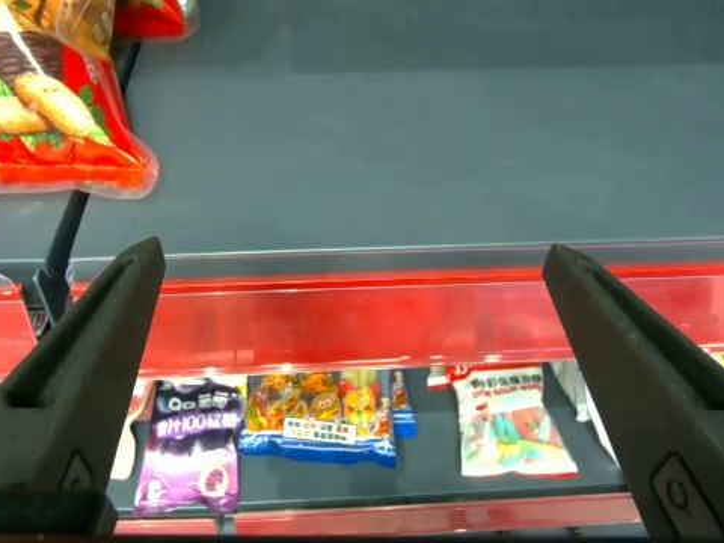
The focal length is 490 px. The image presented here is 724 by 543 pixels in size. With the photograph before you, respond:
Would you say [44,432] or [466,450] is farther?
[466,450]

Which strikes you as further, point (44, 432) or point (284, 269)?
point (284, 269)

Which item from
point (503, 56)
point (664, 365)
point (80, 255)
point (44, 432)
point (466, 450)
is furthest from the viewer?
point (466, 450)

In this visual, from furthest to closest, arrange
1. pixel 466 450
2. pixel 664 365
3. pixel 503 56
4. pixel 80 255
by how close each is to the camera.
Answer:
pixel 466 450 → pixel 503 56 → pixel 80 255 → pixel 664 365

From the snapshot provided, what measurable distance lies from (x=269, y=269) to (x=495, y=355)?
9.6cm

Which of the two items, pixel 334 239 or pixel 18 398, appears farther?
pixel 334 239

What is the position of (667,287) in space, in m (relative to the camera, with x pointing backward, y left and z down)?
(-0.194, -0.114, 0.006)

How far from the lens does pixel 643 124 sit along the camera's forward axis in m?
0.24

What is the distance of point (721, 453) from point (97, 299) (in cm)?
10.9

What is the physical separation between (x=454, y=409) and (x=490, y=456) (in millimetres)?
68

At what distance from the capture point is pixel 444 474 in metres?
0.54

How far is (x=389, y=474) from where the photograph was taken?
537mm

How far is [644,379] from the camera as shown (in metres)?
0.10

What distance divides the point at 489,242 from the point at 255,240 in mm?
89

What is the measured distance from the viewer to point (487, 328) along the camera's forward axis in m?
0.19

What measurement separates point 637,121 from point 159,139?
0.742ft

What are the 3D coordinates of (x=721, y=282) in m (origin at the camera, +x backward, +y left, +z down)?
(-0.195, -0.135, 0.004)

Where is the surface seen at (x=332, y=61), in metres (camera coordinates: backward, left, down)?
(-0.266, 0.016, -0.114)

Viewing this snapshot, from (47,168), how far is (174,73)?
0.10 m

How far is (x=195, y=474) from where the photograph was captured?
1.725 feet

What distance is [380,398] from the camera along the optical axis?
1.842 feet

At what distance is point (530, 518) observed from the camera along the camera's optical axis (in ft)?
1.76

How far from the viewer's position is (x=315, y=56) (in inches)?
10.54
